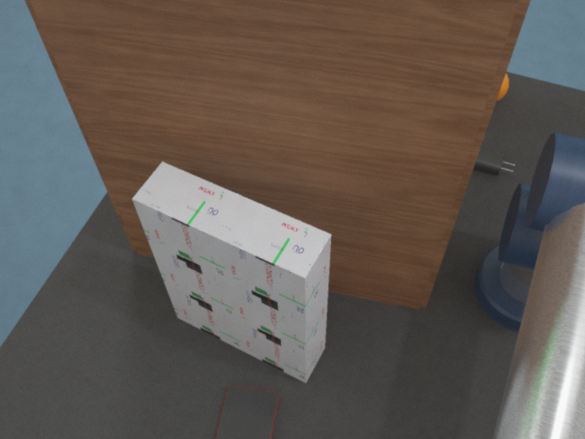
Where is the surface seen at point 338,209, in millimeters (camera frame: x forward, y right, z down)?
(741, 51, -11)

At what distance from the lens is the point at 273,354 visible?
2.667 feet

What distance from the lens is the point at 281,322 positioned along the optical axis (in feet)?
2.349

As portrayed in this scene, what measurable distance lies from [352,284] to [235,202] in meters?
0.282

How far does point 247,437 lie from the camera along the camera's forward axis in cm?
79.2

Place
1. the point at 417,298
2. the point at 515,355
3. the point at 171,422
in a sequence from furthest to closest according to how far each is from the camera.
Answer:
the point at 417,298 > the point at 171,422 > the point at 515,355

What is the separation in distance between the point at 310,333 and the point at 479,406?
25.3 cm

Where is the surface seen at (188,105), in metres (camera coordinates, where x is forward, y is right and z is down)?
(0.649, -0.103, -0.114)

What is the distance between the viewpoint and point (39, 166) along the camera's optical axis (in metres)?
2.055

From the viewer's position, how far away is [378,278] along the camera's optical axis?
84.7 cm

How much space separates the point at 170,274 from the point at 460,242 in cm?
42.7

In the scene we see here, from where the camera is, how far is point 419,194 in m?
0.684

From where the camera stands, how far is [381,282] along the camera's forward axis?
85.4 cm

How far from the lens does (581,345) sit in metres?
0.541

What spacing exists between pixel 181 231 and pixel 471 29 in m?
0.334

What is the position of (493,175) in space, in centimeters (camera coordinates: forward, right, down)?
(101.6, 31.0, -6.8)

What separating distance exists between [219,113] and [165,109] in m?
0.058

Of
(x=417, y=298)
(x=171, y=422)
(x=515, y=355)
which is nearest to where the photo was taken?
(x=515, y=355)

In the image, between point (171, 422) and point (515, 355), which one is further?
point (171, 422)

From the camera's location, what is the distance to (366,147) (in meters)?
0.642

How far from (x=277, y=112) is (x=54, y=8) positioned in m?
0.221
